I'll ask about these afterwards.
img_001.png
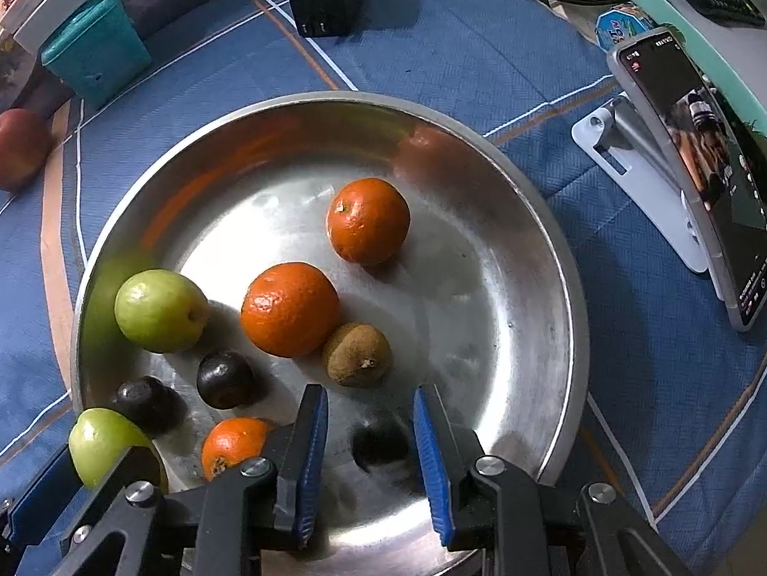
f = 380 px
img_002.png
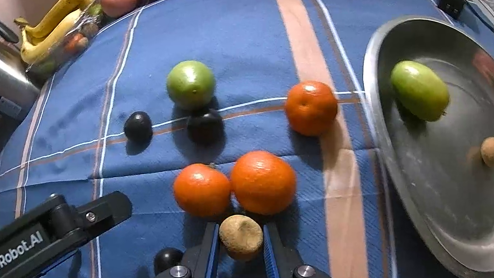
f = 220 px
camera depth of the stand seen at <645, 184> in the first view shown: 6.5 inches
